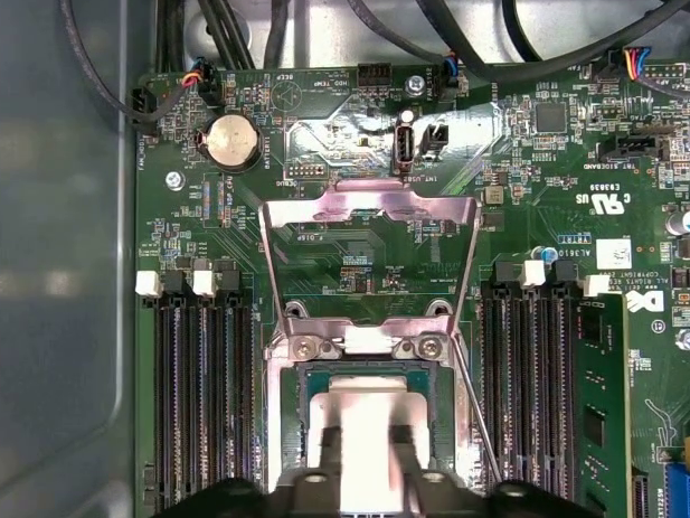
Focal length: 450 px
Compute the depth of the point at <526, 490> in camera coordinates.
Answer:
~98 millimetres.
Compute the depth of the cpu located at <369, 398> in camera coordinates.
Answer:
~159 millimetres.
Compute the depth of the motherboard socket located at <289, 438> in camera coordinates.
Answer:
~167 millimetres.
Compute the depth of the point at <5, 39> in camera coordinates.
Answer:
~113 millimetres.
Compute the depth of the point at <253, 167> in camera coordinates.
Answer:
~173 millimetres.
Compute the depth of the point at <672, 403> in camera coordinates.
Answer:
~166 millimetres.
